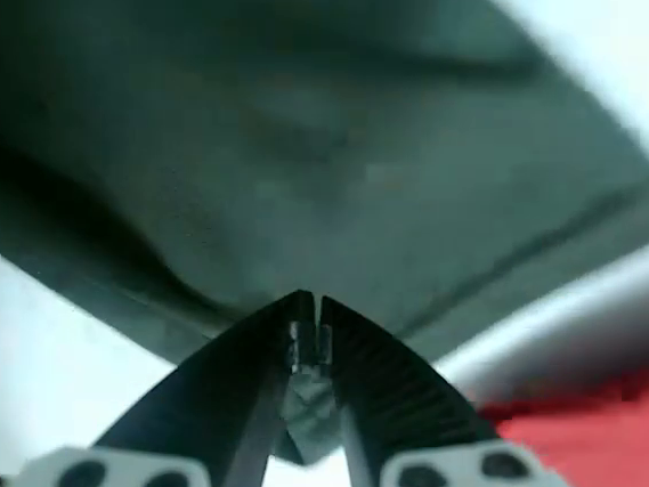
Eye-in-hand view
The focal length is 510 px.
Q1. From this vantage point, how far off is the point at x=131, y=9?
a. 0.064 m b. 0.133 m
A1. b

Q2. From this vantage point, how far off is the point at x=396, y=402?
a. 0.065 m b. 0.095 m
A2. b

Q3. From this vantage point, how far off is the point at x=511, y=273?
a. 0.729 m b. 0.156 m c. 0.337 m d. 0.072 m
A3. b

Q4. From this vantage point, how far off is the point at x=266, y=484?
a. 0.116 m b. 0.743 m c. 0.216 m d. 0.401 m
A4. c

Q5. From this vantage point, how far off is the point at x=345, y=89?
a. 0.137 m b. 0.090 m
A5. a

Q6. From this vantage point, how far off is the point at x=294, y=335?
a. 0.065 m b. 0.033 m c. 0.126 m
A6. c

